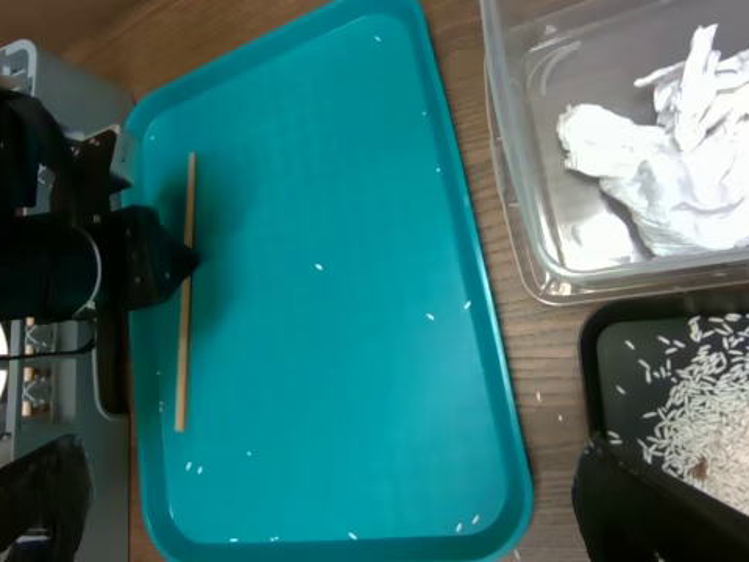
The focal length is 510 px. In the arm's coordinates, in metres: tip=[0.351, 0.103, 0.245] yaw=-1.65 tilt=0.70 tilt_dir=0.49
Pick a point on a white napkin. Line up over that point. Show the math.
White napkin: at (685, 169)
Spot straight below the gripper: (492, 389)
Gap right in the image ≈ 0.105 m
Gap up in the image ≈ 0.117 m
Image right, in the arm's axes = (cos(yaw), sin(yaw)) = (cos(-1.65), sin(-1.65)) = (-0.079, -0.997)
Image up, in the arm's axes = (-sin(yaw), cos(yaw)) = (0.997, -0.079)
Move = gap right × image right + gap up × image up = 0.105 × (-0.079, -0.997) + 0.117 × (0.997, -0.079) = (0.108, -0.114) m
New position = tip + move = (0.351, 0.103) + (0.108, -0.114) = (0.459, -0.011) m
Distance to move = √(0.108² + (-0.114)²) = 0.157 m
Already lined up (within 0.02 m)? 0.157 ≥ 0.02, so no
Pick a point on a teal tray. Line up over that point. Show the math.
Teal tray: at (350, 444)
Spot straight below the gripper: (492, 389)
Gap right in the image ≈ -0.098 m
Gap up in the image ≈ -0.041 m
Image right, in the arm's axes = (cos(yaw), sin(yaw)) = (cos(-1.65), sin(-1.65)) = (-0.079, -0.997)
Image up, in the arm's axes = (-sin(yaw), cos(yaw)) = (0.997, -0.079)
Move = gap right × image right + gap up × image up = -0.098 × (-0.079, -0.997) + (-0.041) × (0.997, -0.079) = (-0.033, 0.101) m
New position = tip + move = (0.351, 0.103) + (-0.033, 0.101) = (0.318, 0.204) m
Distance to move = √((-0.033)² + 0.101²) = 0.106 m
Already lined up (within 0.02 m)? 0.106 ≥ 0.02, so no
